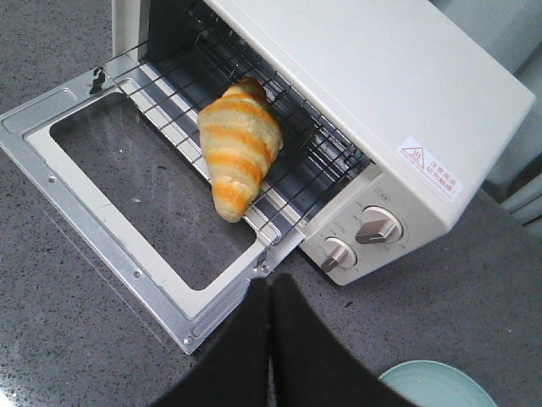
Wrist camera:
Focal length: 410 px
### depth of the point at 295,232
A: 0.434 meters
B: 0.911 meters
A

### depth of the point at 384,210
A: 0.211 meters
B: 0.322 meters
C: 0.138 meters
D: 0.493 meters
B

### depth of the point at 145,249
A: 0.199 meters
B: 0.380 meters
B

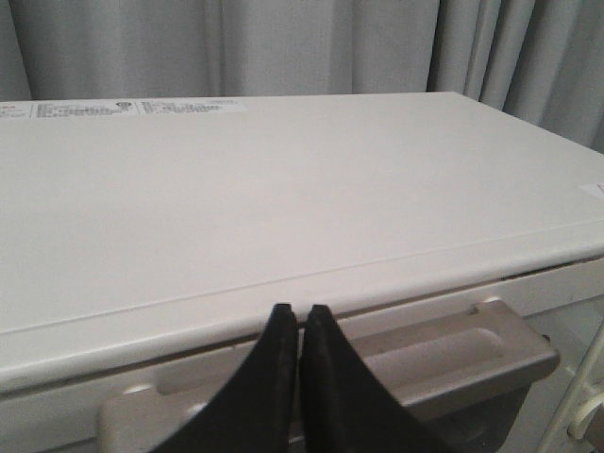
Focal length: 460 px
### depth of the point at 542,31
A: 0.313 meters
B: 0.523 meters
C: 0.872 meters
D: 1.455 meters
B

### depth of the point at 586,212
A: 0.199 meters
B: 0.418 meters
A

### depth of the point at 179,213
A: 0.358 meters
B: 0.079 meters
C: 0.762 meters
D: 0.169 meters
D

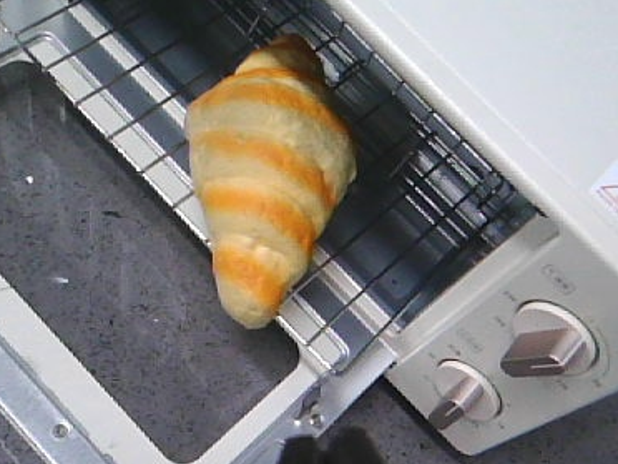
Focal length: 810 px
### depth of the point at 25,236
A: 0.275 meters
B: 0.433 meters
B

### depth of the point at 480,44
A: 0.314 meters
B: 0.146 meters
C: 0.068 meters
A

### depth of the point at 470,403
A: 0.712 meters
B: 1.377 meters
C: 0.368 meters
C

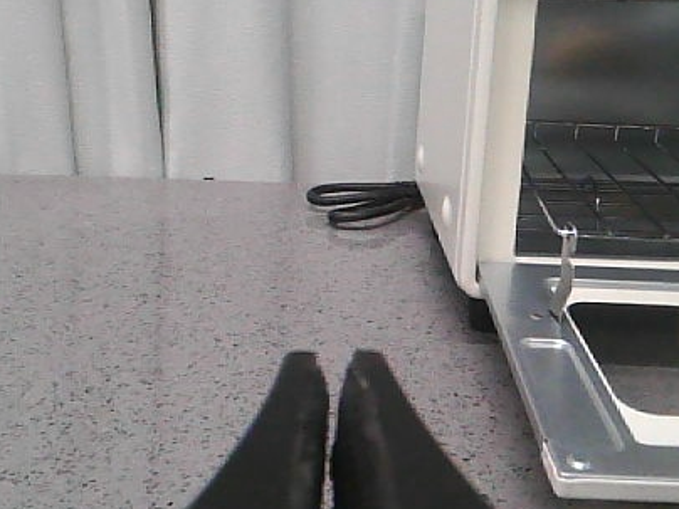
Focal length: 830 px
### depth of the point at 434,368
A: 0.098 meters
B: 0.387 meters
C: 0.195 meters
B

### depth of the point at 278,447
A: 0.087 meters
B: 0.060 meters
A

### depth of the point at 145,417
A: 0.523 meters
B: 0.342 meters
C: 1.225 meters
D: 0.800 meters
B

